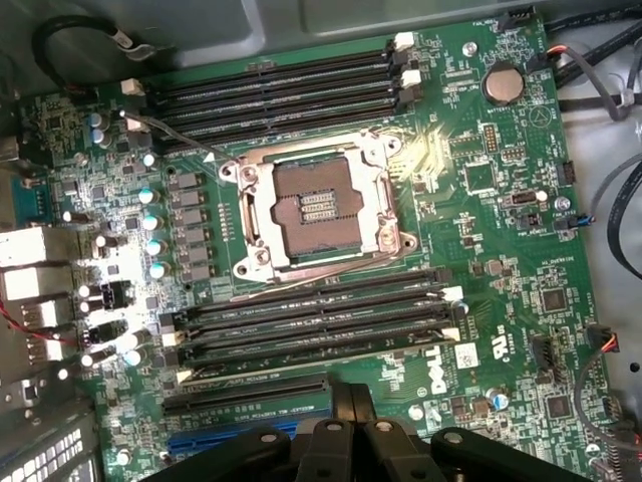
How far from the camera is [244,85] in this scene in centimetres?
22.3

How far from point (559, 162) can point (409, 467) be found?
0.20 metres

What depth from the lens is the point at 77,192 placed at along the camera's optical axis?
0.742 ft

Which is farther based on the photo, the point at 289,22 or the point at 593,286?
the point at 593,286

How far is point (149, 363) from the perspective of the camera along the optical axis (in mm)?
223

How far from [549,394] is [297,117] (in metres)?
0.21

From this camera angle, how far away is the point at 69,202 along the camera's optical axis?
8.90 inches

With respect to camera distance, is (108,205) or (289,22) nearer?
(289,22)

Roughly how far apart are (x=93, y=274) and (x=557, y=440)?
0.905ft

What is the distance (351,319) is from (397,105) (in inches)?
4.68

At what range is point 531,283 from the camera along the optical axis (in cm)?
21.8

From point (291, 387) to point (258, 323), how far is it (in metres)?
0.04

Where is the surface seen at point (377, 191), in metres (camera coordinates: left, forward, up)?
(-0.032, 0.217, 0.030)

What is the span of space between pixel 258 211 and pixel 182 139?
2.32 inches

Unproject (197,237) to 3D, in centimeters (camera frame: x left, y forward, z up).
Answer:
(6.8, 21.7, 0.4)

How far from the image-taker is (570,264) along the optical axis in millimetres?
217

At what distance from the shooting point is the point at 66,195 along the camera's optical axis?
0.742ft

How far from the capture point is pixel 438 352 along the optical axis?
21.8cm

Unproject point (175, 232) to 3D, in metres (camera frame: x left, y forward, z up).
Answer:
(0.082, 0.224, 0.007)

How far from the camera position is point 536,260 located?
218 mm
